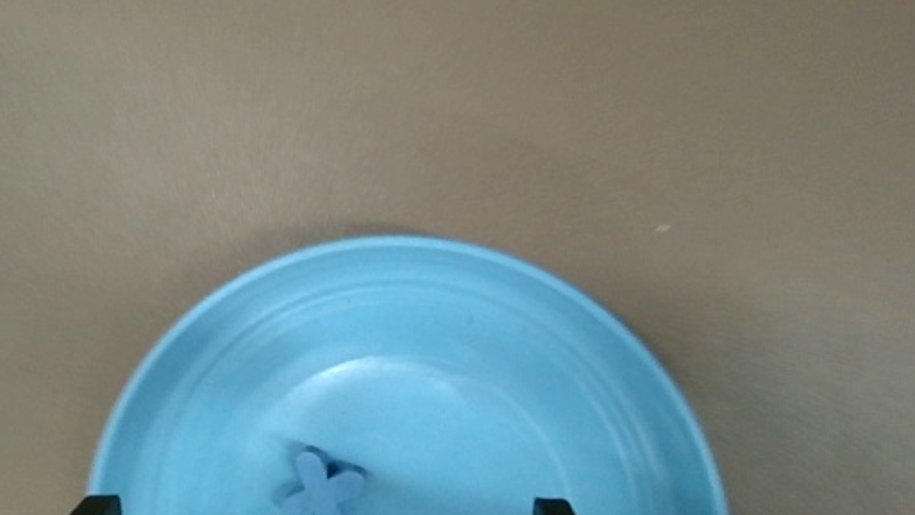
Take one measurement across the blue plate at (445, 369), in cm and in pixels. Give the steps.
True span: about 19.2 cm
Edges: (93, 470), (711, 461)
Apparent span = sqrt((711 - 93)^2 + (470 - 461)^2) = 618 px
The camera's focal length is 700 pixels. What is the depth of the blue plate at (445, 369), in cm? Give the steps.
Distance from the camera = focal length * true span / apparent span = 700 * 19.2 / 618 = 21.7 cm
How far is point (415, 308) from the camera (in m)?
0.23
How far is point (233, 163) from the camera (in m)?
0.24
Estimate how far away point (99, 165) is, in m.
0.25
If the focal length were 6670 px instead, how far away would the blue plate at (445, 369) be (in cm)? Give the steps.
Distance from the camera = focal length * true span / apparent span = 6670 * 19.2 / 618 = 207.2 cm
